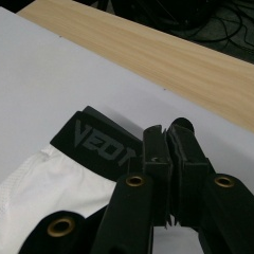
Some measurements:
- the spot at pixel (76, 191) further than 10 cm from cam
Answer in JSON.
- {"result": true}
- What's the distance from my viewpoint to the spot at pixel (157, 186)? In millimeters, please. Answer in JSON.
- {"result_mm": 78}
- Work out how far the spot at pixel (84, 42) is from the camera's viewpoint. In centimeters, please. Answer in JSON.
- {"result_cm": 36.9}
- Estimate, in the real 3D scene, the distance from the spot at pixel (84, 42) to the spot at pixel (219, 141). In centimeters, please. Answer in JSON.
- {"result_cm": 27.0}
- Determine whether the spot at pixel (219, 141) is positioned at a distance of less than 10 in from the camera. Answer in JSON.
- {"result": true}
